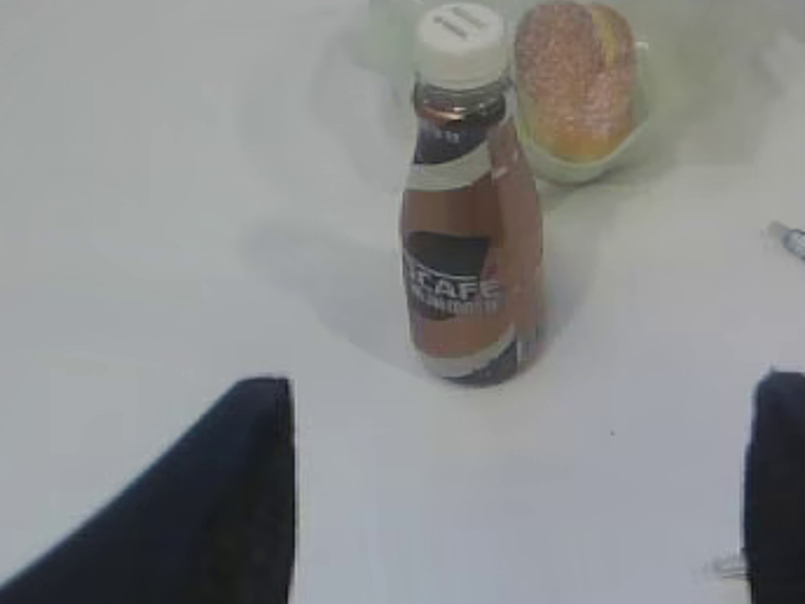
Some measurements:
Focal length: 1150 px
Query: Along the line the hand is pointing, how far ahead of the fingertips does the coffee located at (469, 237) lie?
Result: 28.7 cm.
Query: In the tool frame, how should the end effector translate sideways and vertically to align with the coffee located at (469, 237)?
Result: Left 1.6 cm; down 10.9 cm.
